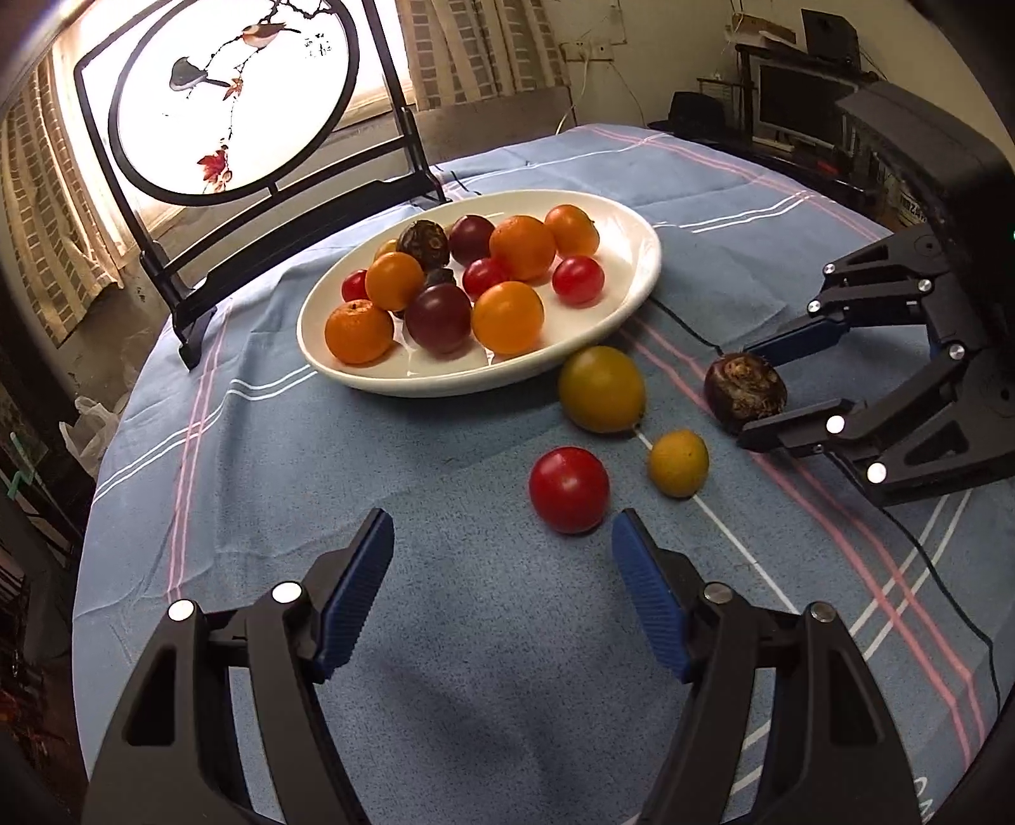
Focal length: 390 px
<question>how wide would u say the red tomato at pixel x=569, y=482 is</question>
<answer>2.9cm</answer>
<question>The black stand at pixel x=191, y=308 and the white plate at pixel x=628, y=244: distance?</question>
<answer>47.6cm</answer>
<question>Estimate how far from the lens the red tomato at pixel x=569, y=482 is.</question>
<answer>13.3cm</answer>
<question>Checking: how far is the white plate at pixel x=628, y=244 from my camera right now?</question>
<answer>24.3cm</answer>
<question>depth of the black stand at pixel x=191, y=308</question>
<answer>34.9cm</answer>
